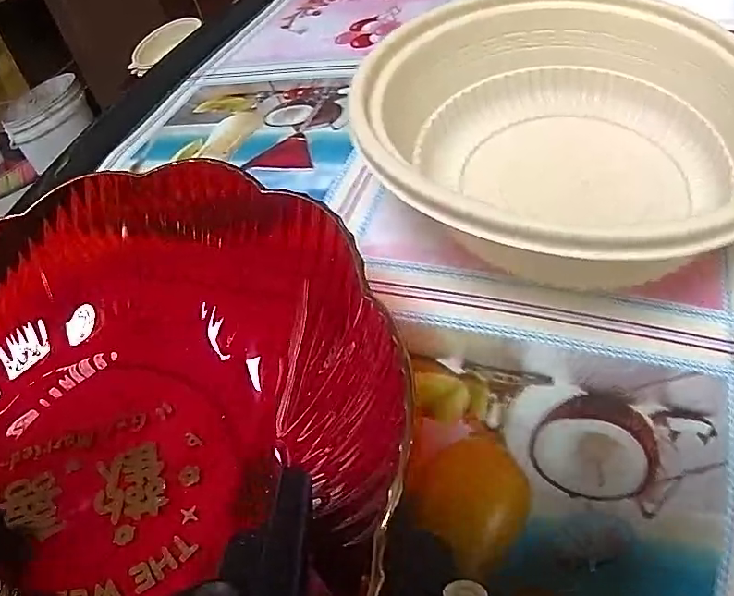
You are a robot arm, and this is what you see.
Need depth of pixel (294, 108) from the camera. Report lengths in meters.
Approximately 0.270 m.
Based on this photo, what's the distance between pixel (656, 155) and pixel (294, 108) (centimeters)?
Approximately 16.9 cm.
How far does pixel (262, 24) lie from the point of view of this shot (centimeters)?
Approximately 37.0 cm.
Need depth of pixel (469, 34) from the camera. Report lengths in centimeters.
Approximately 20.4 cm.
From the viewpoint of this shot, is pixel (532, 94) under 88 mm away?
No.
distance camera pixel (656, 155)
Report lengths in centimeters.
Approximately 19.8 cm.
